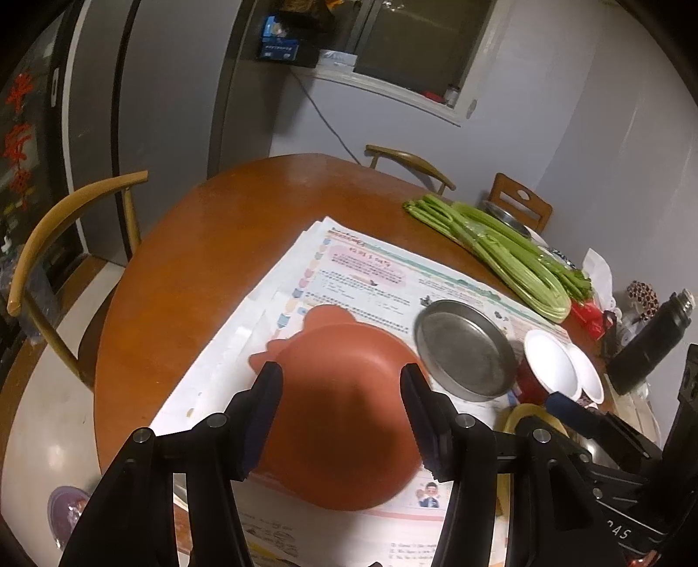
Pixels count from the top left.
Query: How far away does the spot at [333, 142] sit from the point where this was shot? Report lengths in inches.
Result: Approximately 49.3 inches.
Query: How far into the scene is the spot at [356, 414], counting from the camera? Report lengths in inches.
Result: Around 7.7 inches.
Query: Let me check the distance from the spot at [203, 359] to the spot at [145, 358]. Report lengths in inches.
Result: Around 2.1 inches, point to point.
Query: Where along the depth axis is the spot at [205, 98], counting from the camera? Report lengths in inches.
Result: Around 21.9 inches.
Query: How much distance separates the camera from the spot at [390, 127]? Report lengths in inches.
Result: Roughly 46.0 inches.
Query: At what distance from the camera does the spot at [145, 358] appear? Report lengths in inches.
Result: I'd estimate 6.9 inches.
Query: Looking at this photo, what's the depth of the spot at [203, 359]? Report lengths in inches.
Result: It's 7.7 inches away.
